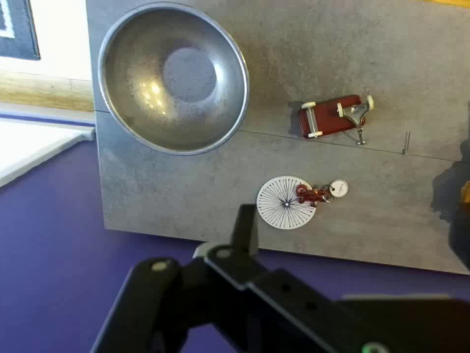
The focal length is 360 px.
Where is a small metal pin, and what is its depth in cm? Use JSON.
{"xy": [407, 143], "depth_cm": 57.7}
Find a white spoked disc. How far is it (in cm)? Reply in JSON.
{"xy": [283, 208], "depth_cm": 62.3}
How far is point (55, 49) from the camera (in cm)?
145.6
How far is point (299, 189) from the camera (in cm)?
60.7
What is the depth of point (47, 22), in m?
1.41
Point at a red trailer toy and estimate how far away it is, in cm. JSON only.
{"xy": [329, 117], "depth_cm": 53.8}
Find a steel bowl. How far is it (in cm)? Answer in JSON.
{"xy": [176, 79], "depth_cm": 54.8}
